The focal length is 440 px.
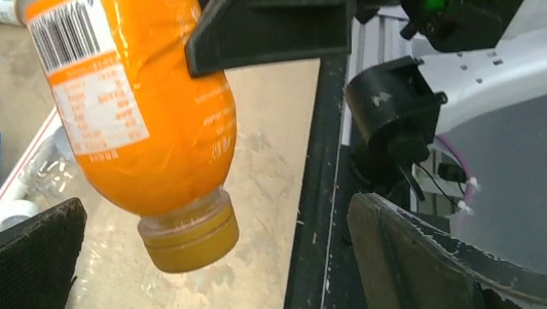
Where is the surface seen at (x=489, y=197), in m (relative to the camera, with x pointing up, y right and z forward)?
(-0.048, 0.245, 0.521)

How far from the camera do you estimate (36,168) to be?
0.478 m

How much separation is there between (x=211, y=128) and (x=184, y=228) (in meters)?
0.043

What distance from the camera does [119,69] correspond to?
0.143 m

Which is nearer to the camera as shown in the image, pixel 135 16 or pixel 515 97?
pixel 135 16

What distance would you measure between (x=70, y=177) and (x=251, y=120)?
22.6 cm

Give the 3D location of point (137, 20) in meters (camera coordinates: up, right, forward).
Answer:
(0.045, -0.046, 0.143)

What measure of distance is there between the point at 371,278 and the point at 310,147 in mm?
419

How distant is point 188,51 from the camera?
0.519ft

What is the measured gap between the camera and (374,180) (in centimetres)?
49.4

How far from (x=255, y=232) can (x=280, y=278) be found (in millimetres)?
55

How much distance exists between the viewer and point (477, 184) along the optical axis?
52.8 centimetres

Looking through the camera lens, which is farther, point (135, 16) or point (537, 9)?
point (537, 9)

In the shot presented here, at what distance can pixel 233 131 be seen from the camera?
0.178 metres

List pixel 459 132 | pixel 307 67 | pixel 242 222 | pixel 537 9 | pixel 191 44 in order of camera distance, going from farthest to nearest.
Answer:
pixel 307 67, pixel 459 132, pixel 242 222, pixel 537 9, pixel 191 44

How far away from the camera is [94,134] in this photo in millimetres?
153

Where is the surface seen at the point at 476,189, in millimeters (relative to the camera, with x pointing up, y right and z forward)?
(-39, 227, 515)

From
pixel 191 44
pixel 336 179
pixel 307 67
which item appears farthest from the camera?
pixel 307 67

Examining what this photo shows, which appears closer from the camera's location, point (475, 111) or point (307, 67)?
point (475, 111)

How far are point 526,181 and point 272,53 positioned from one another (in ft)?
1.541

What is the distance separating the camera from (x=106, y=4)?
0.453ft

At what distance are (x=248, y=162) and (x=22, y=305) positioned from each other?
0.427 m

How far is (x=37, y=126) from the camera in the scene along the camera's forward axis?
532 millimetres
